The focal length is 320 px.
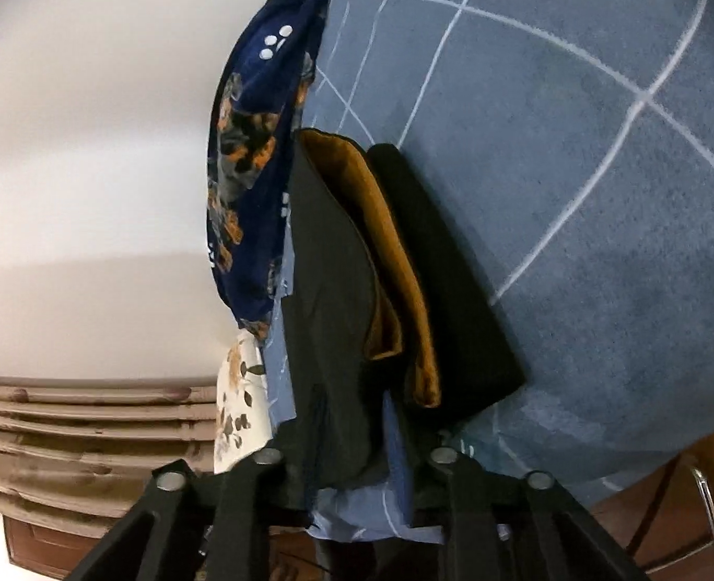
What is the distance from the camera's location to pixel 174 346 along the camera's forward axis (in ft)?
3.51

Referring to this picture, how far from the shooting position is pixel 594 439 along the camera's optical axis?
7.9 centimetres

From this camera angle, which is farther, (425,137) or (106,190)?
(106,190)

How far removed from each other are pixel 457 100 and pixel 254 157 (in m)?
0.42

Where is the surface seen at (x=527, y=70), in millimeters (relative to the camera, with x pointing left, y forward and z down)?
(-72, 99, -94)

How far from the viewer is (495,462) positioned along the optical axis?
4.82 inches

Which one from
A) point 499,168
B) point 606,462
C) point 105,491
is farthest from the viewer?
point 105,491

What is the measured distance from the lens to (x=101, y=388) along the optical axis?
3.632 ft

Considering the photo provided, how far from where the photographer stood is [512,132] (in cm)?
11.4

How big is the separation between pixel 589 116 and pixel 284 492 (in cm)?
15.2

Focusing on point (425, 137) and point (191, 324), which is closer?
point (425, 137)

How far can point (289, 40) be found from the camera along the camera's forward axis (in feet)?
1.22

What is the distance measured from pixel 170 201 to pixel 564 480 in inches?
32.61

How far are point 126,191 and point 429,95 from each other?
73.1cm

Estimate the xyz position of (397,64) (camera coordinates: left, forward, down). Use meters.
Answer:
(-0.030, 0.193, -0.166)

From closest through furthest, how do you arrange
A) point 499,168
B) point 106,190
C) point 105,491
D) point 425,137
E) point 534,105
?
1. point 534,105
2. point 499,168
3. point 425,137
4. point 106,190
5. point 105,491

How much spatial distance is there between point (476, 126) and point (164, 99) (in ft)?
2.09

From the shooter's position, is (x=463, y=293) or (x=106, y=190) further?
(x=106, y=190)

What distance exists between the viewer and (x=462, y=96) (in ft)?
0.46

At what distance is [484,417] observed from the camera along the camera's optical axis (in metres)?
0.13

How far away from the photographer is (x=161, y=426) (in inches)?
42.79

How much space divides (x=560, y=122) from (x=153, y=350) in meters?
1.32

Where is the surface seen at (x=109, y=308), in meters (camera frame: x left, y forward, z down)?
(0.811, 0.829, 0.045)
